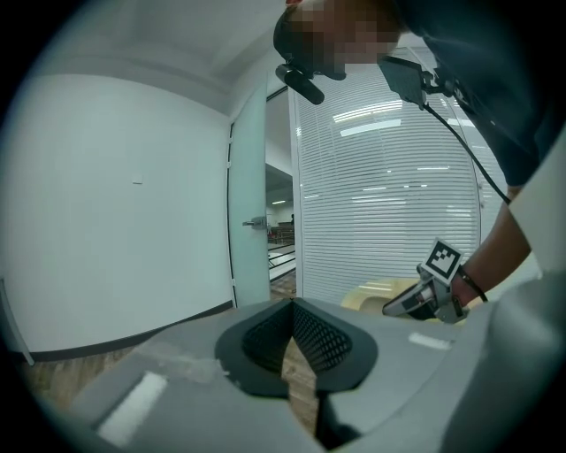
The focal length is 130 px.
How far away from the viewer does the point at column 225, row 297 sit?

138.7 cm

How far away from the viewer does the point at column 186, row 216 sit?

109.7 cm

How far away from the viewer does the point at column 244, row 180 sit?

98.1 cm

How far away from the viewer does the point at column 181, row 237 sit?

106.3 cm

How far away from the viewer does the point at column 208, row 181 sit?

126.9 cm

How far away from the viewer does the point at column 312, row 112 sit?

79.6 cm

